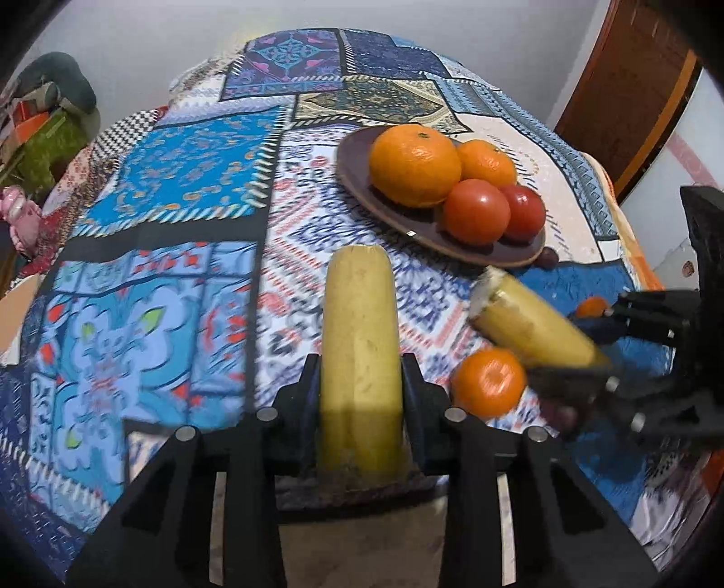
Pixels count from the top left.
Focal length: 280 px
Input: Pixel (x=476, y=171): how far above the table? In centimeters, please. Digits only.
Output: 3.3
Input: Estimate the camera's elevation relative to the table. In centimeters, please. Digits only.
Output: 12.2
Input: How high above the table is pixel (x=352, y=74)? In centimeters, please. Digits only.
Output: 3.7
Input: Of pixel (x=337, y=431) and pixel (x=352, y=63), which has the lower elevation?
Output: pixel (x=337, y=431)
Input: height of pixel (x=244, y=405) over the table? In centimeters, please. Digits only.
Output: 0.0
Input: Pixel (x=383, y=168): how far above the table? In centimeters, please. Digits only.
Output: 3.5
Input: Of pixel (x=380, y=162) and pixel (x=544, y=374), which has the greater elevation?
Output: pixel (x=380, y=162)
